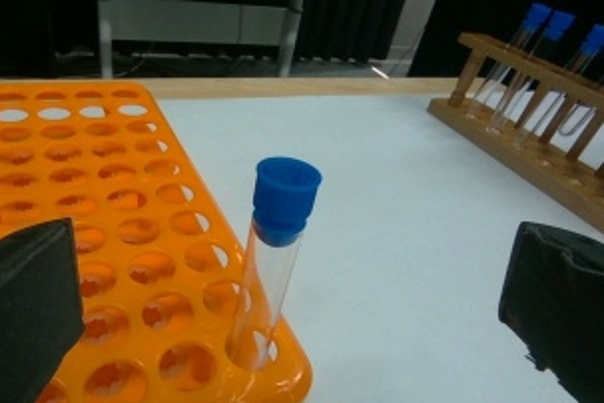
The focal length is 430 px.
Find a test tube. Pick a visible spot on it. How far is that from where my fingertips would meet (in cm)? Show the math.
Where the fingertips would meet: at (286, 249), depth ≈ 11.4 cm
Test tube: at (288, 178), depth ≈ 11.1 cm
Forward = object depth - fingertip depth = 11.1 - 11.4 = -0.3 cm
Right of the fingertips ≈ 0.0 cm
Down from the fingertips ≈ -1.8 cm
Total distance = √(forward² + right² + down²) = √((-0.3)² + 0.0² + (-1.8)²) = 1.8 cm
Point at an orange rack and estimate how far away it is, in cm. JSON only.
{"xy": [38, 152], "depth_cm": 21.7}
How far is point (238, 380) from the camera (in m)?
0.137
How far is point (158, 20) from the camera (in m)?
1.609
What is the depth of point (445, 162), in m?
0.390
